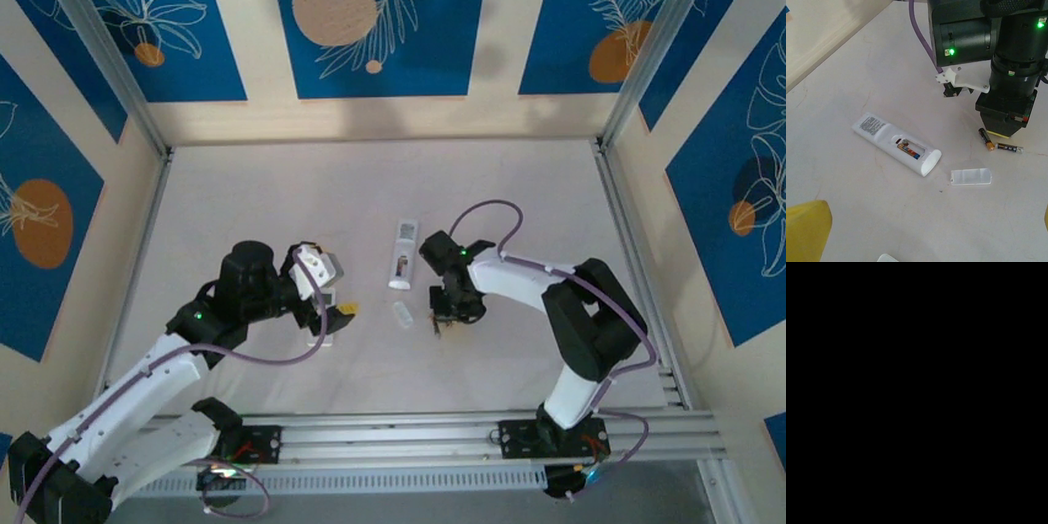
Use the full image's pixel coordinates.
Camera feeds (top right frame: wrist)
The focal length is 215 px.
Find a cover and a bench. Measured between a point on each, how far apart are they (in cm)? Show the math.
Cover: at (971, 176), depth ≈ 32.5 cm
Bench: at (841, 87), depth ≈ 50.6 cm
Difference in the image plane ≈ 32.5 cm
Depth difference = 50.6 - 32.5 = 18.1 cm
Straight-line distance = √(difference in the image plane² + depth difference²) = √(32.5² + 18.1²) = 37.2 cm
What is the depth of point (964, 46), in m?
0.200
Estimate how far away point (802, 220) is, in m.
0.076
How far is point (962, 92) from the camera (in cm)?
43.1
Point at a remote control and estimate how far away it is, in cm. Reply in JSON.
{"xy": [897, 144], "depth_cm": 36.0}
